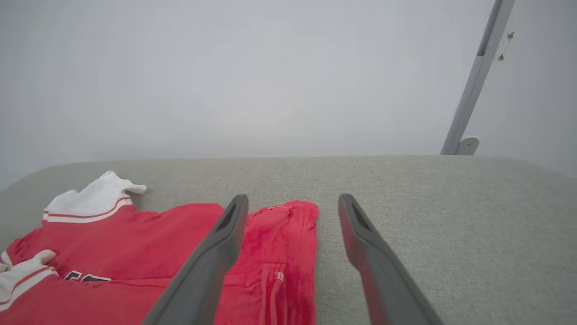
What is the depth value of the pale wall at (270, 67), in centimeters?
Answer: 44.0 cm.
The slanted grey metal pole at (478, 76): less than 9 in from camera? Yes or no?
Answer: No
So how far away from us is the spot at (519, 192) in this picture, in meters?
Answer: Close to 0.284 m.
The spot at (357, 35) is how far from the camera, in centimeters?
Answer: Maybe 38.8 cm.
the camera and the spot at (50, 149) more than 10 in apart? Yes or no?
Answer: Yes
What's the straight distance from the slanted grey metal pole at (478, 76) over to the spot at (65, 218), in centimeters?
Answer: The distance is about 76.0 cm.
